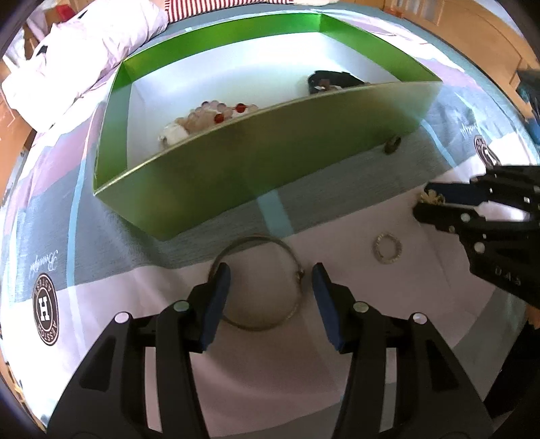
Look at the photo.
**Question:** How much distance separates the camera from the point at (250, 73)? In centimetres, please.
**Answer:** 21.2 cm

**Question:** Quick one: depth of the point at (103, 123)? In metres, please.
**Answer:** 0.087 m

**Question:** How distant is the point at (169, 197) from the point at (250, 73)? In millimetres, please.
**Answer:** 204 mm

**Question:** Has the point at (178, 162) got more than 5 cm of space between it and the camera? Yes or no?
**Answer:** yes

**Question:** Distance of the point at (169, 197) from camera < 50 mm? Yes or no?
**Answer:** no

